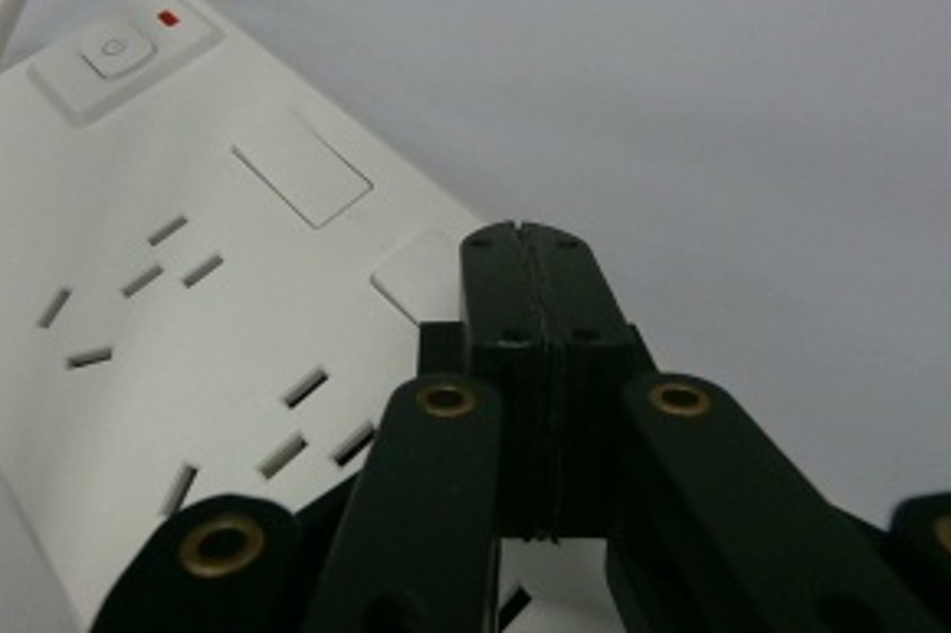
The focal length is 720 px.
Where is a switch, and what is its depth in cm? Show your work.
Location: (116, 50)
Opposite edges: (89, 64), (135, 33)
Size in pixels = √((135 − 89)² + (64 − 33)²) = 55 px
True size ≈ 1.2 cm
Distance = focal length × true size / size in pixels = 720 × 1.2 / 55 = 15.7 cm
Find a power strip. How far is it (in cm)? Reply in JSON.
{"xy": [208, 270], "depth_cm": 12.8}
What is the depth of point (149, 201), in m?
0.14
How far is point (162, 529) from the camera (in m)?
0.06
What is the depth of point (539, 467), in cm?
7.9
